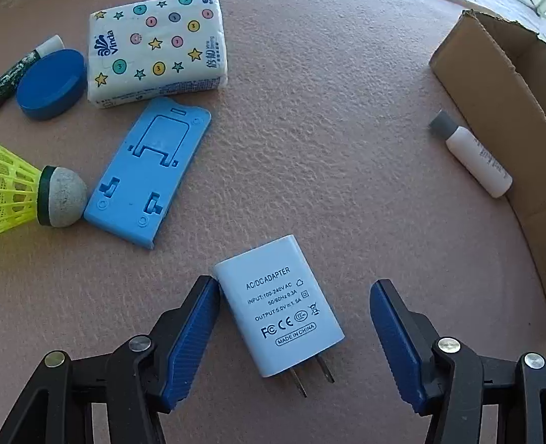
> Compared with the white AC adapter @ (x=278, y=305), is the cardboard box @ (x=495, y=108) closer to the camera?
No.
> Compared with the small white bottle @ (x=473, y=153), is the blue phone stand @ (x=147, y=174) closer to the camera?
Yes.
> Compared with the spot at (x=412, y=379), is the blue round lid @ (x=51, y=85) closer to the camera?
No.
> Compared with the spot at (x=113, y=15), is the spot at (x=501, y=266) closer to the camera?
No.
> Compared with the spot at (x=161, y=267), is the spot at (x=519, y=4) closer to the camera?
No.
